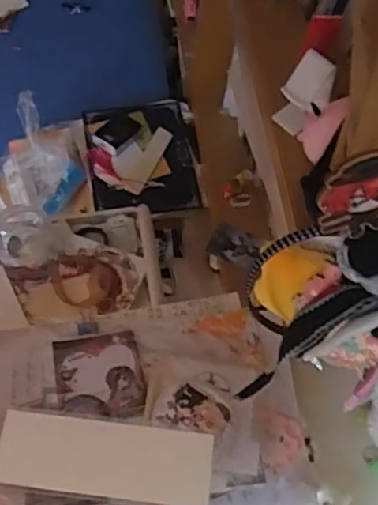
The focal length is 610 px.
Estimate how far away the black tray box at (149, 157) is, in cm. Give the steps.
Endpoints: (140, 105), (155, 214)
Physical size ~ 19.1 cm
Size in the image = sqrt((155 - 140)**2 + (214 - 105)**2) = 110 px
Depth = focal length * physical size / size in the image = 610 * 19.1 / 110 = 105.9 cm
